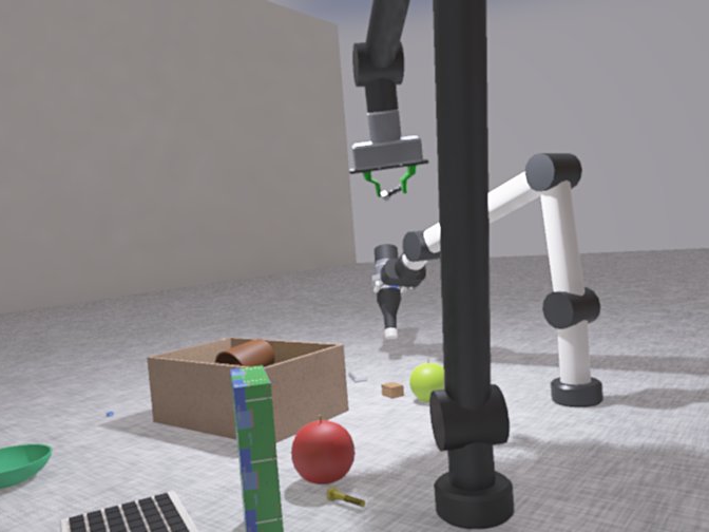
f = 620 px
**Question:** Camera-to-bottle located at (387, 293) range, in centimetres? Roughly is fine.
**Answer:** Approximately 147 cm

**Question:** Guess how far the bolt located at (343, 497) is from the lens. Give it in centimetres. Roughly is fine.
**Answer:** Approximately 71 cm

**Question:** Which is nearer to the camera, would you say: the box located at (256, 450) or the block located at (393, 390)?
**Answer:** The box

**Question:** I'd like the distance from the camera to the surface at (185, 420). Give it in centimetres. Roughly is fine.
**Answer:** Approximately 106 cm

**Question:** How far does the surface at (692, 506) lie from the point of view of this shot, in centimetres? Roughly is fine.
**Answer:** Approximately 65 cm

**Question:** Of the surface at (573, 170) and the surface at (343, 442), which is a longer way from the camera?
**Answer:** The surface at (573, 170)

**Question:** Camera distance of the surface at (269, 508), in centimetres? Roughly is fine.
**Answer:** Approximately 61 cm

